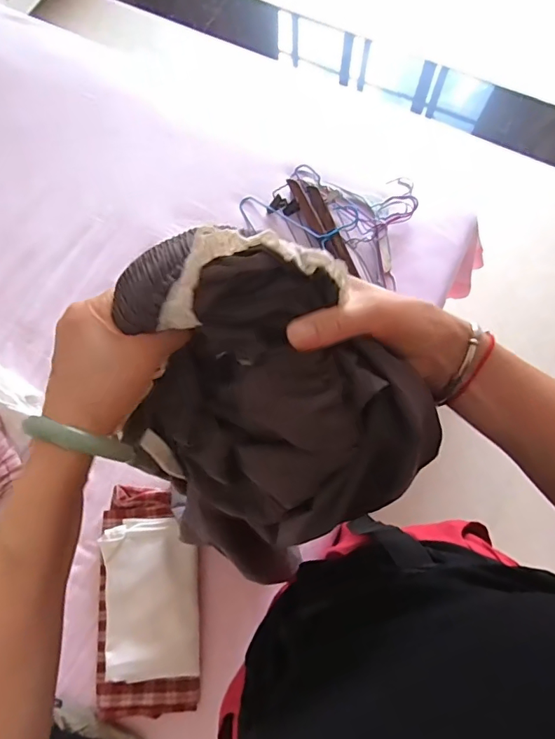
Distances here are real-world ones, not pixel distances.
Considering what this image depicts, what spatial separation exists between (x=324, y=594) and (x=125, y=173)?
0.983 meters

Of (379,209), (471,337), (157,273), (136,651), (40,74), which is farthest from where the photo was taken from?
(40,74)

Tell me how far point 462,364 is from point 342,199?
79.5 cm

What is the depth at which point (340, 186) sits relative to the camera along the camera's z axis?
1.059m

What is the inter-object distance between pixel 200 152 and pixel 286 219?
9.91 inches

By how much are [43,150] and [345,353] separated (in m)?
1.094

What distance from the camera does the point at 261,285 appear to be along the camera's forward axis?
27.6 cm

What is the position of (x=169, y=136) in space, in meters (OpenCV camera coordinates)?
(-0.243, -0.522, 1.070)

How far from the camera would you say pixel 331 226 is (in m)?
1.011

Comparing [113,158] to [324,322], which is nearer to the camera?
[324,322]

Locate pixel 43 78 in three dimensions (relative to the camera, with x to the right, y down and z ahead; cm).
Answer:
(-57.7, -71.7, 117.5)

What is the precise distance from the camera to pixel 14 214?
1057 mm

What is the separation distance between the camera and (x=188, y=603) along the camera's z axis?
809 millimetres

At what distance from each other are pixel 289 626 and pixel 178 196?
92.9 cm

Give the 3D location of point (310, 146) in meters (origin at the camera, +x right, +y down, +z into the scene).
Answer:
(0.084, -0.578, 1.237)

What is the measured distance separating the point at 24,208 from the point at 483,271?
4.038ft

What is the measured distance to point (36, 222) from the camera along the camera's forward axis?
3.449ft

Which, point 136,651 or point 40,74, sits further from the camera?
point 40,74

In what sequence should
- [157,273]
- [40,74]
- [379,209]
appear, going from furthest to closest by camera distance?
[40,74]
[379,209]
[157,273]

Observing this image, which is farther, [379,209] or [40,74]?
[40,74]

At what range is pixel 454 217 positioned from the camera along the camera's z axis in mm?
1057

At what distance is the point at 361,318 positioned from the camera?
28.2 centimetres

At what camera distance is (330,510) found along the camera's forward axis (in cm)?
36.2
